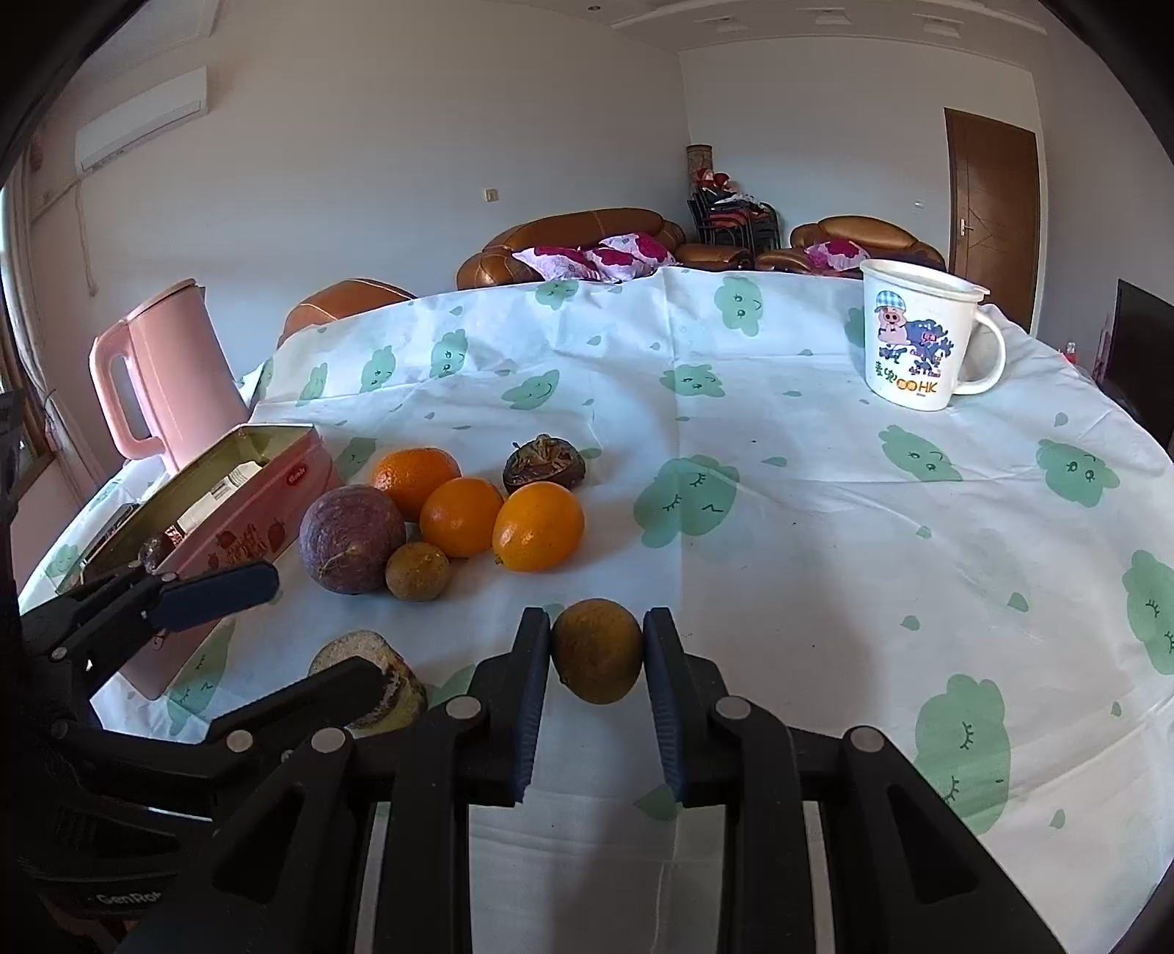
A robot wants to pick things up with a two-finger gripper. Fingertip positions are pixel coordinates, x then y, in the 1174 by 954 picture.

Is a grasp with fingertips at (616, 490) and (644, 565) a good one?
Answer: No

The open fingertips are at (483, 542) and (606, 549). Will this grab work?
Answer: No

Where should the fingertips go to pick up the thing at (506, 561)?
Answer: [[467, 591], [605, 504]]

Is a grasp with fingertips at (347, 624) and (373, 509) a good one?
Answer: Yes

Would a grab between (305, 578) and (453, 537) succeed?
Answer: Yes

